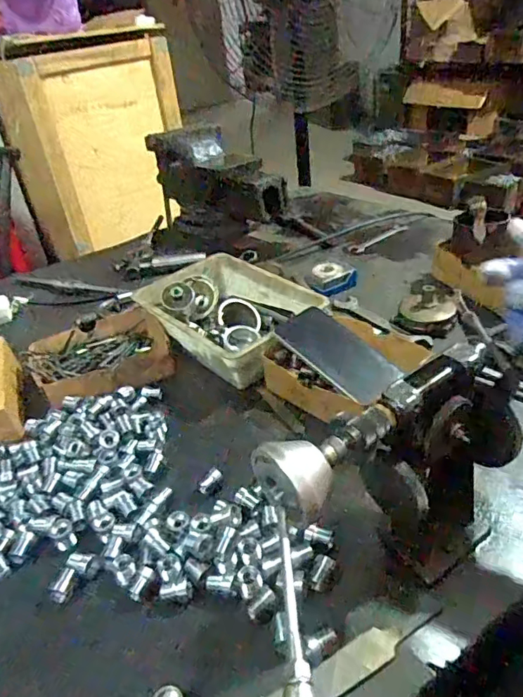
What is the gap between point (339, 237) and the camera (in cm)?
98.2

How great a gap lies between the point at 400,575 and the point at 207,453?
23.1cm

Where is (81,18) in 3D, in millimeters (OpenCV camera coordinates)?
(-666, -1224, 1898)

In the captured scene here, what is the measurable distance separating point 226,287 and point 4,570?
1.702 ft

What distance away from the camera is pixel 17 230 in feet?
6.90

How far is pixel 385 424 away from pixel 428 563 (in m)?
0.17

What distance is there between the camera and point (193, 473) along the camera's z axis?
528 millimetres

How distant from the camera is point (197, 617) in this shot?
0.41m

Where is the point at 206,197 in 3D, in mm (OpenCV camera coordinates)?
(-115, -316, 1071)

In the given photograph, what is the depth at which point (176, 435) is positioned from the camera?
57.6 centimetres

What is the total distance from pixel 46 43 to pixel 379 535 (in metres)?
2.16

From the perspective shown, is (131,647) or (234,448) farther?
(234,448)

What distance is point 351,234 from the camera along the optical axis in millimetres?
989

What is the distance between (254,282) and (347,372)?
230 mm

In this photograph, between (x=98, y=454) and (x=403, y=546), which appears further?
(x=98, y=454)

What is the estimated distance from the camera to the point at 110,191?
2173 mm

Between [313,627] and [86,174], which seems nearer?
[313,627]

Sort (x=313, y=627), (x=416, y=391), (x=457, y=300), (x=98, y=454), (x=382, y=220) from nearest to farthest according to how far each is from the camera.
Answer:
1. (x=416, y=391)
2. (x=313, y=627)
3. (x=98, y=454)
4. (x=457, y=300)
5. (x=382, y=220)

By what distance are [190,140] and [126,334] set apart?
0.53 metres

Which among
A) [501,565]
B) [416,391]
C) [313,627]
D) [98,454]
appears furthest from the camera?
[98,454]

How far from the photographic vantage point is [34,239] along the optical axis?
7.050 feet

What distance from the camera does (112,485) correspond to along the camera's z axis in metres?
0.52

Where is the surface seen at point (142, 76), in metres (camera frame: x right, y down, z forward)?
(-0.487, -1.114, 2.093)
